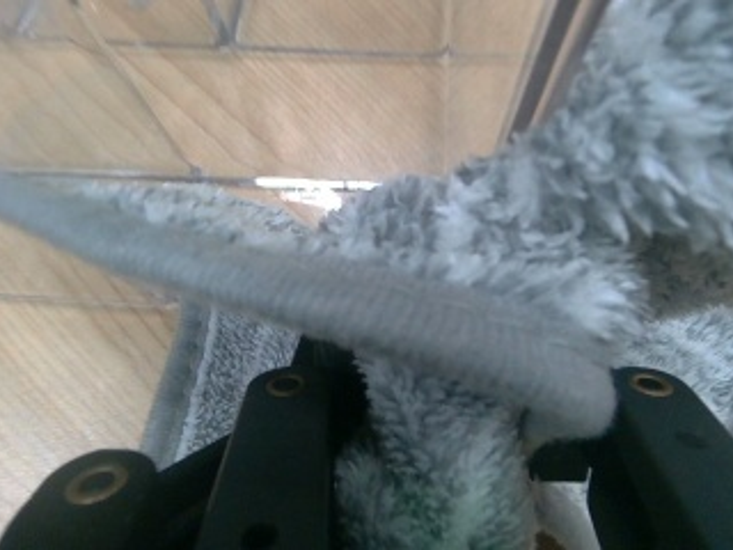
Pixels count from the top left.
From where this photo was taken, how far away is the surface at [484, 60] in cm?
approx. 17.2 cm

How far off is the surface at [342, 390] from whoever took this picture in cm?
approx. 7.8 cm

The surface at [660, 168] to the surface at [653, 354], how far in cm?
approx. 7.6 cm

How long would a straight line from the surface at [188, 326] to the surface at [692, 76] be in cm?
approx. 11.8 cm

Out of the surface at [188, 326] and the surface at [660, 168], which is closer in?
the surface at [660, 168]

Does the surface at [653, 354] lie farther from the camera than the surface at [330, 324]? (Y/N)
Y

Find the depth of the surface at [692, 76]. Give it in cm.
approx. 6.2 cm

